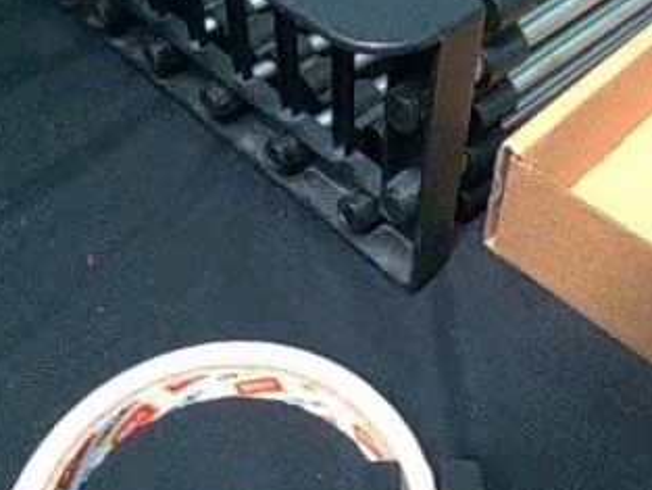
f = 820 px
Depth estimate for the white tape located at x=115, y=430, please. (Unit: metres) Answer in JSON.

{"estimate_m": 0.20}

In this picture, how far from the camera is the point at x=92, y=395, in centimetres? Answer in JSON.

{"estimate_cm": 19}

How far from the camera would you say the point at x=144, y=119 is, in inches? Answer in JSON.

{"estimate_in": 11}

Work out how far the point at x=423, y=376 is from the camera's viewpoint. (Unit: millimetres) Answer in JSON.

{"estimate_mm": 207}

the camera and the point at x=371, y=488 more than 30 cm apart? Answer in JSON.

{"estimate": false}

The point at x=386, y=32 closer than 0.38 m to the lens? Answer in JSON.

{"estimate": true}

